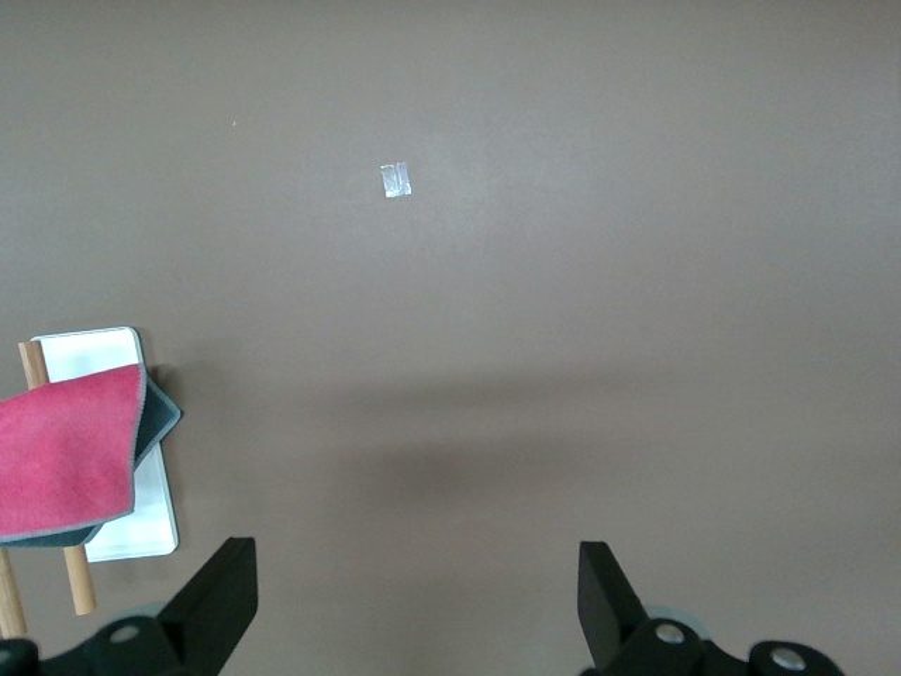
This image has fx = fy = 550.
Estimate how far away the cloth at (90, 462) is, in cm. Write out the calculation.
True size ≈ 14.1 cm
Opposite edges: (90, 373), (90, 538)
Size in pixels = 538 - 373 = 165 px
Distance = focal length × true size / size in pixels = 550 × 14.1 / 165 = 47.0 cm
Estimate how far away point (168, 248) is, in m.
0.53
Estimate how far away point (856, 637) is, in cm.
57.7
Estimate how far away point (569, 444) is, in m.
0.55
